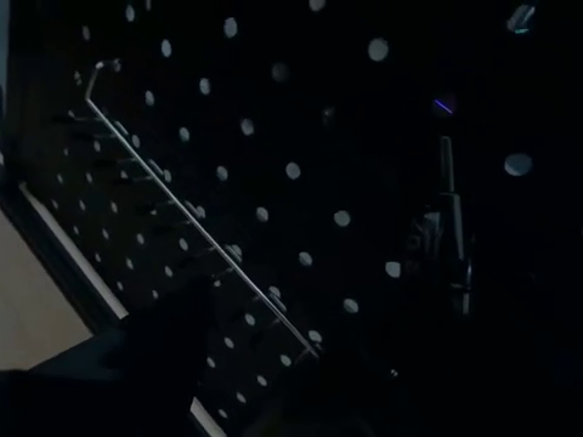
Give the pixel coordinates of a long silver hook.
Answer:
[204, 232]

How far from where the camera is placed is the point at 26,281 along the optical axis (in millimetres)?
332

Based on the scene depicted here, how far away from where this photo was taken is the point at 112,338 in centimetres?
6.7

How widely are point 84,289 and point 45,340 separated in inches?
1.96

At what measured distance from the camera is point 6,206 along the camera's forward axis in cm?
34.7

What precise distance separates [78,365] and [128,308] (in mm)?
282

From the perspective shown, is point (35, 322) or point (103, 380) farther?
point (35, 322)

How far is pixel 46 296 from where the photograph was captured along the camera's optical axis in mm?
331

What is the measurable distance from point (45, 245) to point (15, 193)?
59 mm

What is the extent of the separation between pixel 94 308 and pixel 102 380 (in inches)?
12.12

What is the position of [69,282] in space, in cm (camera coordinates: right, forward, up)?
(-19.2, 32.7, -5.5)

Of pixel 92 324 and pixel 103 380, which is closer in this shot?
pixel 103 380

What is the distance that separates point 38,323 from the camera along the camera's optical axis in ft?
1.033

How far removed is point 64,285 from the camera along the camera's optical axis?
32.7 centimetres

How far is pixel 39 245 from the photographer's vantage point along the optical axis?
1.098ft

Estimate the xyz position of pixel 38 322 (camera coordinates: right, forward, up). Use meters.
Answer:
(-0.214, 0.315, -0.088)

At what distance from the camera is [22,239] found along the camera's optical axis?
352 millimetres
